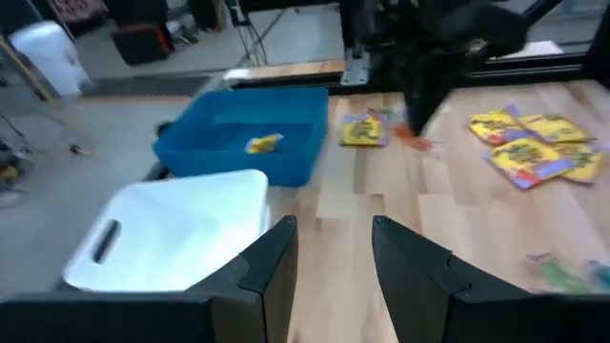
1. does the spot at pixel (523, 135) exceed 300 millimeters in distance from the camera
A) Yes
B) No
A
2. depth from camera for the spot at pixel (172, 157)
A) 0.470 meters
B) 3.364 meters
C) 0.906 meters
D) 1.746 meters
A
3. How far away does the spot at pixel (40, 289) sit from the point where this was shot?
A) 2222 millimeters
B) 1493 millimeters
B
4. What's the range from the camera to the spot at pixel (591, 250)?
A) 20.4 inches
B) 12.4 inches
B
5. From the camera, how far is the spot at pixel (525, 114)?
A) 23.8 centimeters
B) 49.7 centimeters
B
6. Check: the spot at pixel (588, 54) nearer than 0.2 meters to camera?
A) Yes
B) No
B
